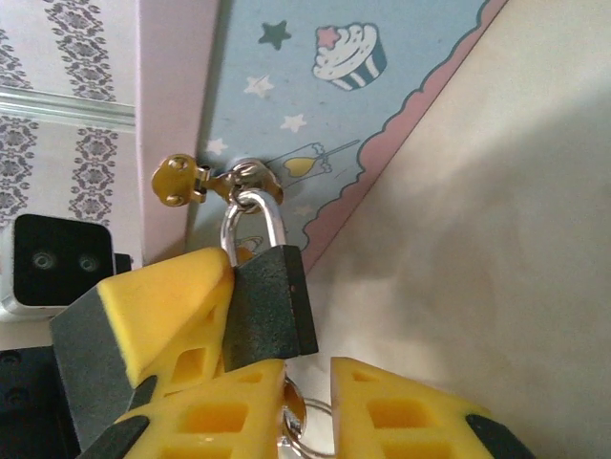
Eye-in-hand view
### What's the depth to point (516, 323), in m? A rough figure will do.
About 0.08 m.

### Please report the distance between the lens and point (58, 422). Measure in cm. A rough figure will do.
It's about 12 cm away.

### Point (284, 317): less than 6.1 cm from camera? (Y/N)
N

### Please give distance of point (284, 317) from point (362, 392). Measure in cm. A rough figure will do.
Roughly 3 cm in a straight line.

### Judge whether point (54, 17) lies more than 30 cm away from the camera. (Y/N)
Y

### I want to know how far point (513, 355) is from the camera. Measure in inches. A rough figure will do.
Depth: 3 in.

